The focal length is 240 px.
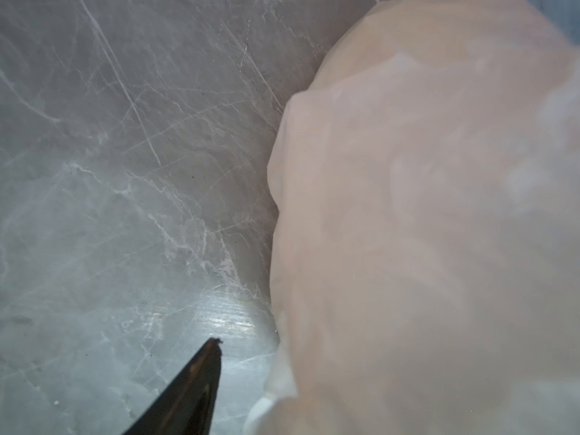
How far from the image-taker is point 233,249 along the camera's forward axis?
0.20 metres

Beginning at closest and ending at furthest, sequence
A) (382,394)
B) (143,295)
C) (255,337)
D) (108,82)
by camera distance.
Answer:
(382,394) → (108,82) → (143,295) → (255,337)

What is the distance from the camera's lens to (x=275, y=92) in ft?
0.64

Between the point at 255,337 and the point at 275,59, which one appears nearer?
the point at 275,59

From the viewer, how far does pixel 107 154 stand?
0.18 meters

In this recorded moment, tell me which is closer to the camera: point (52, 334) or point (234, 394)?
point (52, 334)

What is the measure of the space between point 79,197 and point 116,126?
0.176ft

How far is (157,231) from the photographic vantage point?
0.628 feet

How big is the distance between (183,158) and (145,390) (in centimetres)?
17.7

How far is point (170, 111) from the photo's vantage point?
184 mm

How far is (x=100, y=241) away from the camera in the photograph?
18.5 centimetres

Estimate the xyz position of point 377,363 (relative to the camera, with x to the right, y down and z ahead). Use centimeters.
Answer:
(4.3, 6.6, 11.7)

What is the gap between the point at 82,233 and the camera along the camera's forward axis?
0.18 metres

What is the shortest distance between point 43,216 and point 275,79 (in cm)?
19.0

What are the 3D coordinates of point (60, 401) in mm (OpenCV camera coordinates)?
(-172, 129, 193)

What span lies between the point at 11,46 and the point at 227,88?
0.13m

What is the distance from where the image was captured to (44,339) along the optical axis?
0.19 metres

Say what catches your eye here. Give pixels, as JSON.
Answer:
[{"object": "bag", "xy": [450, 226]}]
